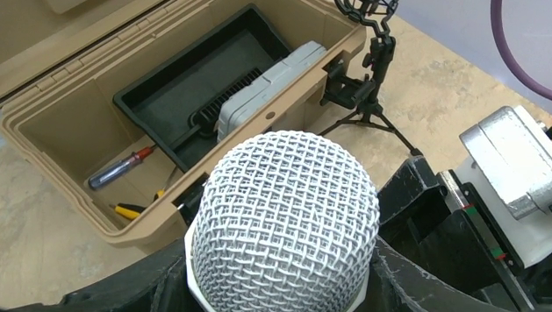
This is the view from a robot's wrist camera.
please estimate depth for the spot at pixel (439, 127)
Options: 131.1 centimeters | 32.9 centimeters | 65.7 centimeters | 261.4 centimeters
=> 65.7 centimeters
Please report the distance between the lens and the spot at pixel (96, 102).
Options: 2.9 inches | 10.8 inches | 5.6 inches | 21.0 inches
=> 21.0 inches
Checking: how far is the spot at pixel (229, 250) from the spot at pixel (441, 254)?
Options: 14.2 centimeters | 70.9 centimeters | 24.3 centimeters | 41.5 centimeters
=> 14.2 centimeters
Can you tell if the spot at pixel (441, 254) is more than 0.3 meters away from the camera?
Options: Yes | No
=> No
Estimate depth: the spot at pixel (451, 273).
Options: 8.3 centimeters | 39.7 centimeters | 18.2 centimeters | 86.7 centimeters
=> 18.2 centimeters
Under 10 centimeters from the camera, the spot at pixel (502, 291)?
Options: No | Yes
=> No
